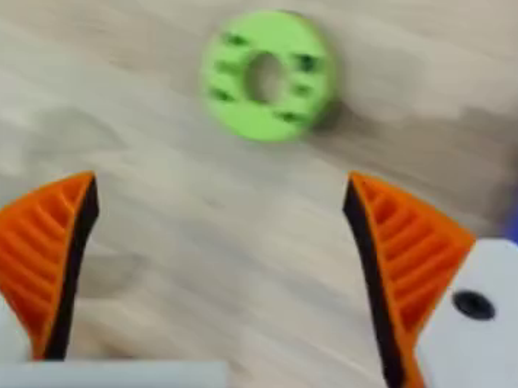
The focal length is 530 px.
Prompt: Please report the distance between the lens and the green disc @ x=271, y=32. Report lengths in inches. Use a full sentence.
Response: The green disc @ x=271, y=32 is at a depth of 13.6 in.

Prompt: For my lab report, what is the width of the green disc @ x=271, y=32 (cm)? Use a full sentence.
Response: The real-world width of the green disc @ x=271, y=32 is close to 9.1 cm.

